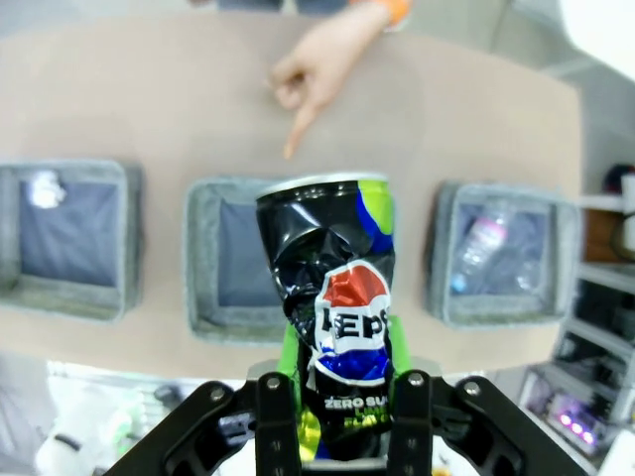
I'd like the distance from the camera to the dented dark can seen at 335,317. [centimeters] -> 11.1 cm
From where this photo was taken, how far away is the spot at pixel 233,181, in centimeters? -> 43.9 cm
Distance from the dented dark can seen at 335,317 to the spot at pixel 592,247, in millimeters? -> 1943 mm
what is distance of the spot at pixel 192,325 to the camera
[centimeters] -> 47.2 cm
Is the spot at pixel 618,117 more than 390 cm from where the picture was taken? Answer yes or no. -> No
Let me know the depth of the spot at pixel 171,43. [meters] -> 0.474 m
